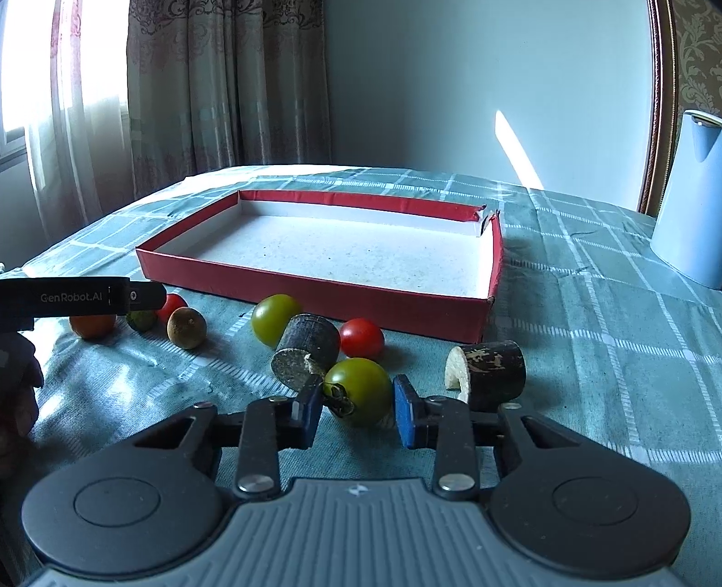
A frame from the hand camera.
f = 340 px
Query: Less than 10cm between the lens and the teal checked cloth at (588, 344)? Write 1 for yes and 0 for no.
Result: 0
Query: How far off is the red cherry tomato at (361, 338) from whoever took this picture (centimeters)? Tell me briefly.
Result: 19.3cm, roughly.
Query: Find the distance between the spot at pixel (374, 114) and the camera. Use centimeters. Tell me briefly.
Result: I'd estimate 119.9cm.
Query: What distance separates the red cherry tomato at (361, 338) from the green tomato at (360, 390) (centimeters)? Tell me briefly.
Result: Somewhere around 4.7cm.
Query: how far away is the green tomato at (360, 390) from the camera in this shot
Use centimeters. Tell me briefly.
Result: Roughly 14.9cm from the viewpoint.
Query: Which of the spot at pixel (505, 164) or the shallow red cardboard box at (315, 289) is the shorter distance from the camera? Tell me briefly.
Result: The nearer one is the shallow red cardboard box at (315, 289).
